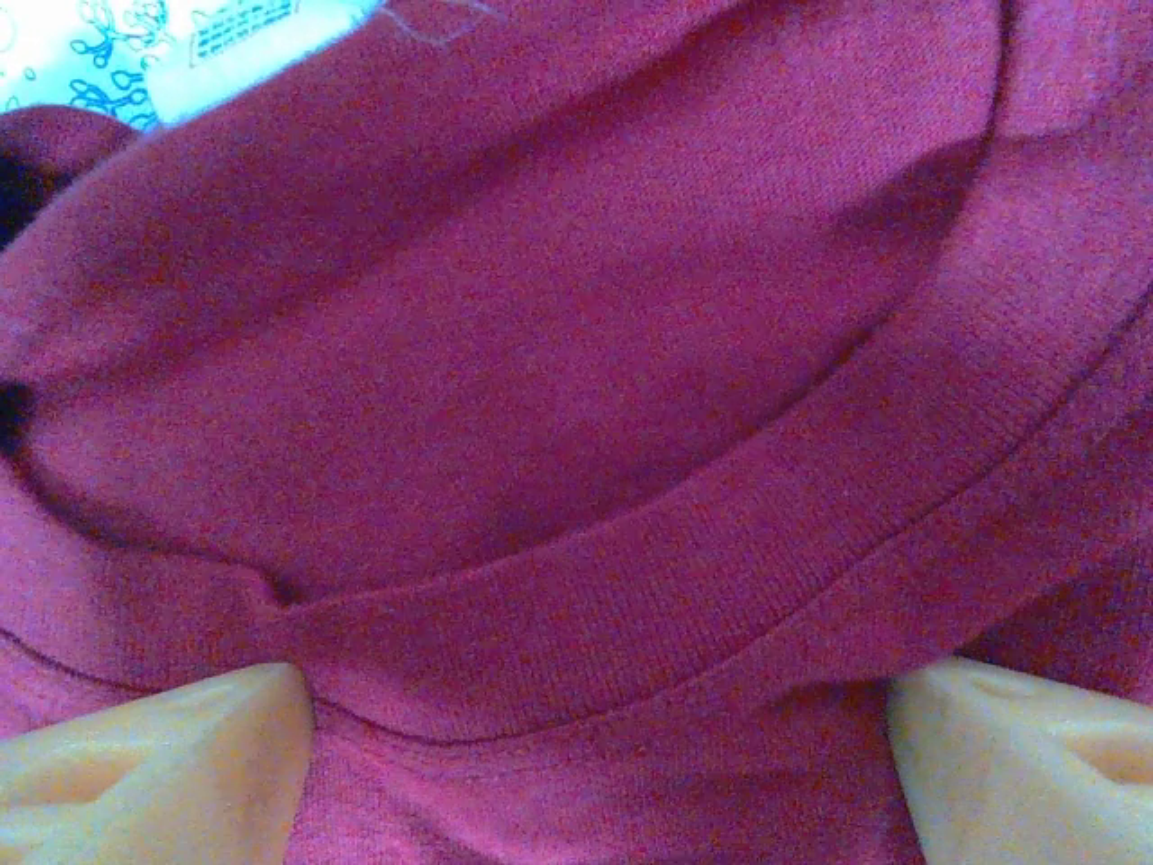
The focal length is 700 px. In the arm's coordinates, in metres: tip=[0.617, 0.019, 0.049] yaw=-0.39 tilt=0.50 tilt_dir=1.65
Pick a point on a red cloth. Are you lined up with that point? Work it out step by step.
Red cloth: at (543, 361)
Going straight down, the gripper lands at: (596, 690)
Gap right in the picture ≈ -0.010 m
Gap up in the picture ≈ 0.046 m
Picture right, in the arm's axes = (cos(yaw), sin(yaw)) = (cos(-0.39), sin(-0.39)) = (0.925, -0.380)
Picture up, in the arm's axes = (-sin(yaw), cos(yaw)) = (0.380, 0.925)
Move = gap right × picture right + gap up × picture up = -0.010 × (0.925, -0.380) + 0.046 × (0.380, 0.925) = (0.008, 0.046) m
Goal = tip + move = (0.617, 0.019) + (0.008, 0.046) = (0.625, 0.065) m
Length of the move = √(0.008² + 0.046²) = 0.047 m
Lined up (within 0.02 m)? 0.047 ≥ 0.02, so no
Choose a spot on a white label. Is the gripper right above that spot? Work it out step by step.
White label: at (236, 44)
Going straight down, the gripper lands at: (596, 690)
Gap right in the picture ≈ -0.068 m
Gap up in the picture ≈ 0.105 m
Picture right, in the arm's axes = (cos(yaw), sin(yaw)) = (cos(-0.39), sin(-0.39)) = (0.925, -0.380)
Picture up, in the arm's axes = (-sin(yaw), cos(yaw)) = (0.380, 0.925)
Move = gap right × picture right + gap up × picture up = -0.068 × (0.925, -0.380) + 0.105 × (0.380, 0.925) = (-0.023, 0.123) m
Goal = tip + move = (0.617, 0.019) + (-0.023, 0.123) = (0.594, 0.142) m
Length of the move = √((-0.023)² + 0.123²) = 0.125 m
Lined up (within 0.02 m)? 0.125 ≥ 0.02, so no
